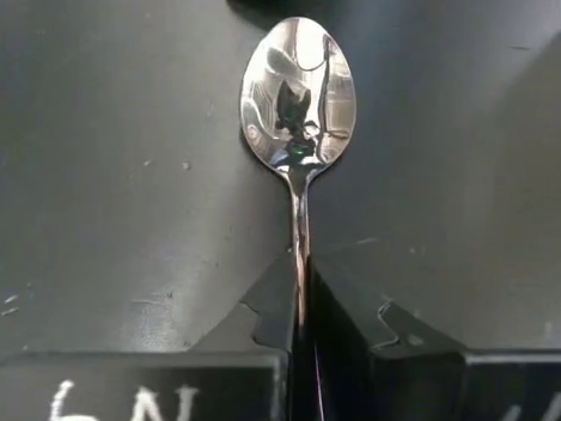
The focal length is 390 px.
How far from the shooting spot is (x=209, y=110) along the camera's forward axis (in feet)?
0.44

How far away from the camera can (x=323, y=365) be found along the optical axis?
8.9cm

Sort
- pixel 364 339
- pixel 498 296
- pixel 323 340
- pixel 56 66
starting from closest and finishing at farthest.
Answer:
pixel 364 339
pixel 323 340
pixel 498 296
pixel 56 66

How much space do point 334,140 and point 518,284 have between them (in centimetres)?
7.0

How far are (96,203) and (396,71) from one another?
119 millimetres

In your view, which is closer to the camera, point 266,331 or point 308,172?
point 266,331

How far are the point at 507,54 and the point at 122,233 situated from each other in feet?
0.54

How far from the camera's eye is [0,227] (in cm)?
10.9

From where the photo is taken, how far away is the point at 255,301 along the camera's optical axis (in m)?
0.07

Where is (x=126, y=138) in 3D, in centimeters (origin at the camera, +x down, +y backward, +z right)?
(-2.4, -12.7, -5.1)

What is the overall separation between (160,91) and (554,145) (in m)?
0.14

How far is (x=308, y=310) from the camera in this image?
10.0cm

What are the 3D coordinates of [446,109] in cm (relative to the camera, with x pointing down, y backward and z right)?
(-3.8, -14.5, 6.2)

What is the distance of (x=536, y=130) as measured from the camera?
144mm

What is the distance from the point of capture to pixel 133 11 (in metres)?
0.15

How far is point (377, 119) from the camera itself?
0.14 m

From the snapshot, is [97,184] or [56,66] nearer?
[97,184]

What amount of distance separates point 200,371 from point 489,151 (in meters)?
0.14

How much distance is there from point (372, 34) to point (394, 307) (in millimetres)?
127

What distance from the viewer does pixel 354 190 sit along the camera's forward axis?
12.5 centimetres

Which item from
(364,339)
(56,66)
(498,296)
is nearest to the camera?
(364,339)

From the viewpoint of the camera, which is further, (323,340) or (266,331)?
(323,340)

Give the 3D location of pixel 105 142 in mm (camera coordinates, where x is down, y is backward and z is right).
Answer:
(-22, -126, -57)
